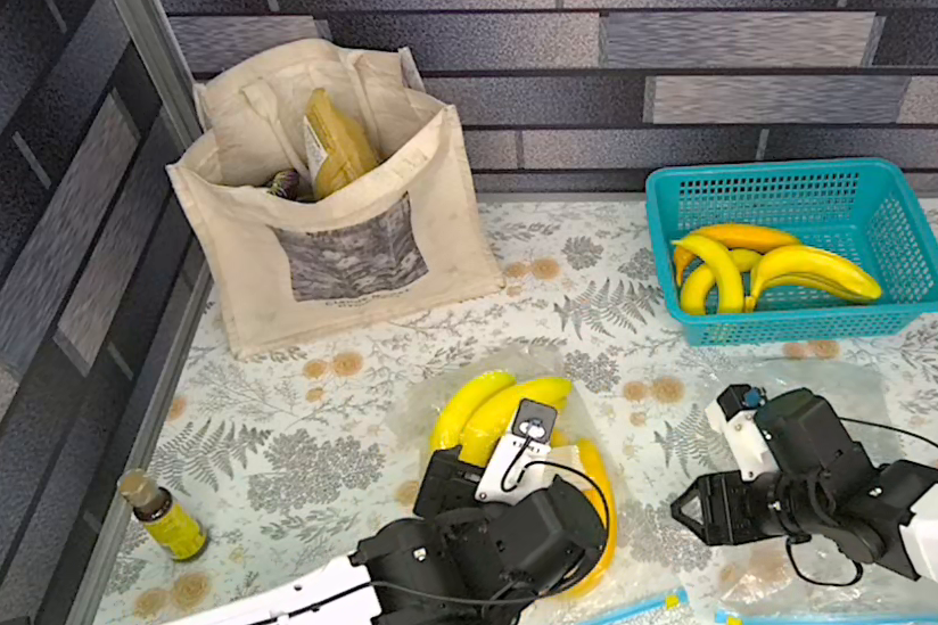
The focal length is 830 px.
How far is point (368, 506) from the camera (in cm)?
92.9
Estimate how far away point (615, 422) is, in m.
0.999
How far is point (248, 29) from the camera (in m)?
1.050
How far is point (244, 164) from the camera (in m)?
1.029
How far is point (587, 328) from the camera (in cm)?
109.1
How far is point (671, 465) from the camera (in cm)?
96.2
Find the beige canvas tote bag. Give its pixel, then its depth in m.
(412, 236), 0.986 m
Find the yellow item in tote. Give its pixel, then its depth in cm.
(350, 150), 95.7 cm
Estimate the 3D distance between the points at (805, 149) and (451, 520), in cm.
78.9
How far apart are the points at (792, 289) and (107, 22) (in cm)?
91.1
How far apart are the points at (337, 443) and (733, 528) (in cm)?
48.4
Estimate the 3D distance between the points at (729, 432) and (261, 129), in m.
0.667
